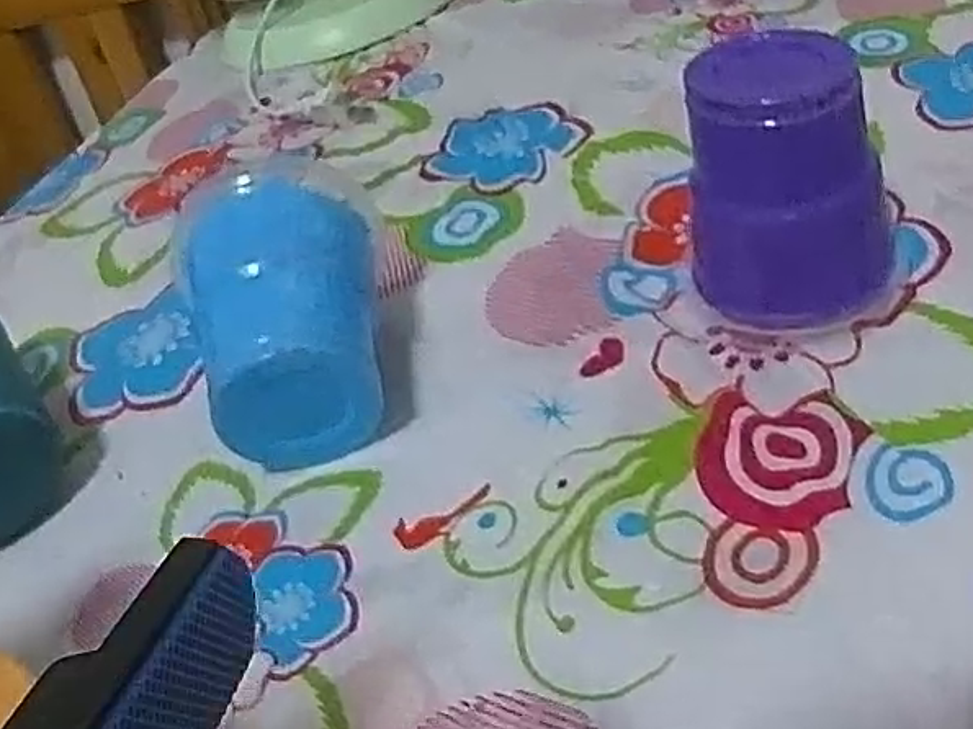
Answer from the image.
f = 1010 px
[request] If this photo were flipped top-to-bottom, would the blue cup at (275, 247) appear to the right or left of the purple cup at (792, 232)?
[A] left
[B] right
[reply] A
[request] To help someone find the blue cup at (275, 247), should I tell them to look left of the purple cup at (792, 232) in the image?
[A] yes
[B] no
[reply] A
